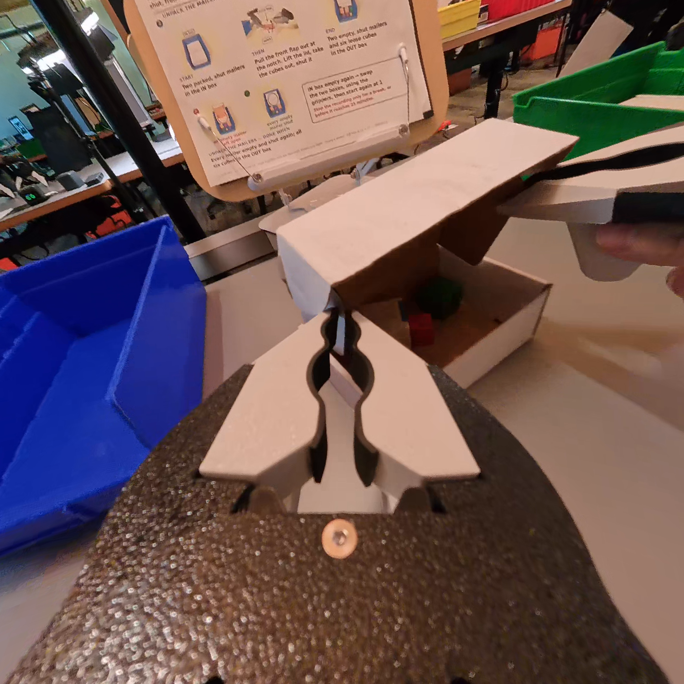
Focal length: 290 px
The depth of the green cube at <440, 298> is 0.25 m.
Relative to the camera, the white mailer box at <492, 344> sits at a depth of 0.19 m.
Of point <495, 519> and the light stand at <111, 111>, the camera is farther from the light stand at <111, 111>.
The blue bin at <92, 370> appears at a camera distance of 0.34 m.
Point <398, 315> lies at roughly 0.23 m from the camera.
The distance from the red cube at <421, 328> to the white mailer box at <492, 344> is 0.06 m.
